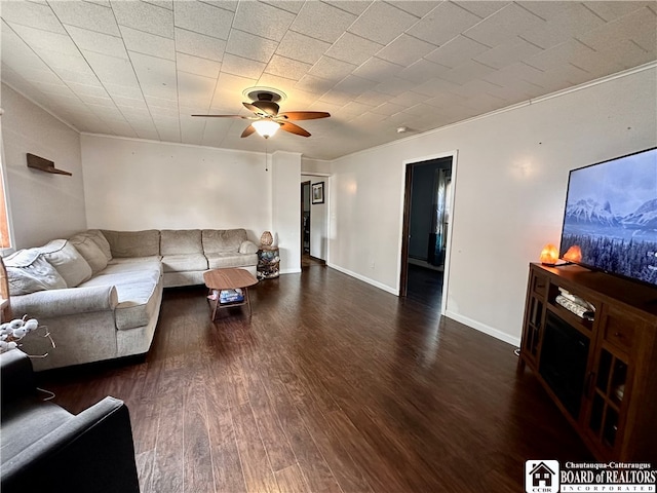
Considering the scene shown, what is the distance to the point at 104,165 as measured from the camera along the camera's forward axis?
4.48 m

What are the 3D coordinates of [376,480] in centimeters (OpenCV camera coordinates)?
(24, 115, 137)

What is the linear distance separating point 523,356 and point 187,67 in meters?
3.62

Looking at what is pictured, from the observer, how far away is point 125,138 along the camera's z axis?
15.0 feet

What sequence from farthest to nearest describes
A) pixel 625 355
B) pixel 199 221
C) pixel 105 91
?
pixel 199 221 → pixel 105 91 → pixel 625 355

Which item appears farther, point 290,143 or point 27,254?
point 290,143

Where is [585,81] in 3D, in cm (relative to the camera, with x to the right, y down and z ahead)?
(206, -132, 222)

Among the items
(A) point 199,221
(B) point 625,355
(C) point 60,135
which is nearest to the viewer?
(B) point 625,355

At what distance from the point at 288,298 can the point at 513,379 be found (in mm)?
2824

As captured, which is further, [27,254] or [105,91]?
[105,91]

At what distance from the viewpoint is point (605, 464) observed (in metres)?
1.38

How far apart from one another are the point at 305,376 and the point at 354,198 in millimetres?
3857

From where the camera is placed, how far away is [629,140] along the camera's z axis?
2.05 m

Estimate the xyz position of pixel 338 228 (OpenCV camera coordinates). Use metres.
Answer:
(0.21, -0.39, 6.07)

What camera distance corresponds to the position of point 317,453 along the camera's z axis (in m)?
1.52

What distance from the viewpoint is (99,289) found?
213 cm

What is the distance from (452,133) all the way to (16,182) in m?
4.59

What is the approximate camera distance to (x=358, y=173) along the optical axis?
5285 millimetres

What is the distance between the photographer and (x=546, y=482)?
1.39m

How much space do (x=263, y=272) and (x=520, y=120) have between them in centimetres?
436

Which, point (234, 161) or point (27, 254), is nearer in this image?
point (27, 254)

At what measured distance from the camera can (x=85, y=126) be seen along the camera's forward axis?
3973mm

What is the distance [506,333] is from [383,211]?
2.50 m
